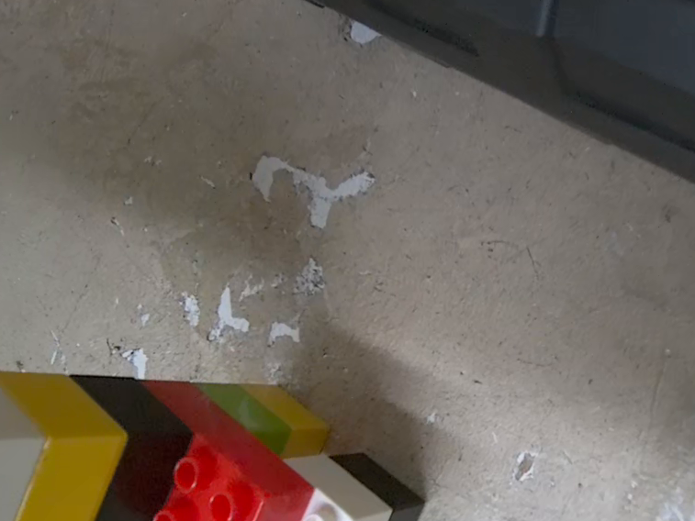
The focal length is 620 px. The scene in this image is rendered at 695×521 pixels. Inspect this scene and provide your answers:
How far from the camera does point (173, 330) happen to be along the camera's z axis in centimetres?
29.9

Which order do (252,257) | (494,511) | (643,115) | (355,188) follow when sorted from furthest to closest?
(252,257) → (355,188) → (494,511) → (643,115)

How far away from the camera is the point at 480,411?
201 mm

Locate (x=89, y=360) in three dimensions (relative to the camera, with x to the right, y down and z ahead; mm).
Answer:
(-113, 46, 330)

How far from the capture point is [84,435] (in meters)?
0.17

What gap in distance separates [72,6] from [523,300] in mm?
293

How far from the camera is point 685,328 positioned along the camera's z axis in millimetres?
164

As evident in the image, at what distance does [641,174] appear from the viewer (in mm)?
182

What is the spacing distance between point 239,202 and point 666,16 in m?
0.20

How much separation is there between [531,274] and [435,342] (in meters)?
0.04

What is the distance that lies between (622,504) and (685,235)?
0.08 m

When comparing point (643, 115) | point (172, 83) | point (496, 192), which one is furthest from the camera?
point (172, 83)

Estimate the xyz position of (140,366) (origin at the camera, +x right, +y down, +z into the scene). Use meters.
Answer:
(-0.086, 0.046, 0.309)

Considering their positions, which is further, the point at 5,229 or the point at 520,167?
the point at 5,229

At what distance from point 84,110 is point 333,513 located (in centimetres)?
25.5

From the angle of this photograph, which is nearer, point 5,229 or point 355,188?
point 355,188

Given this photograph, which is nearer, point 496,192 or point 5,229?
point 496,192

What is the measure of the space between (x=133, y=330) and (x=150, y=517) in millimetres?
139

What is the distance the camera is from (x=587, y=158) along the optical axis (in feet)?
0.64

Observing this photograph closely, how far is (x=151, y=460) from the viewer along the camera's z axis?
18.0 cm

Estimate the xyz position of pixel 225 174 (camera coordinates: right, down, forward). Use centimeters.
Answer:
(-4.7, -3.2, 29.6)

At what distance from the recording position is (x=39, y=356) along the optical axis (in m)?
0.35

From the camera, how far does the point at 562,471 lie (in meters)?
0.18
